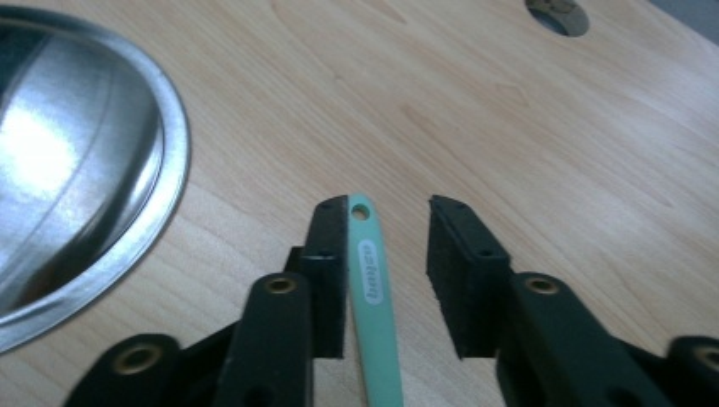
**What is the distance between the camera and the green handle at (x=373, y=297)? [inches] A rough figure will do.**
5 in

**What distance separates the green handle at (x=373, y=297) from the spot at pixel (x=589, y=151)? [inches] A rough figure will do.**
6 in

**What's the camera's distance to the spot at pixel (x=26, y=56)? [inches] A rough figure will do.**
6 in

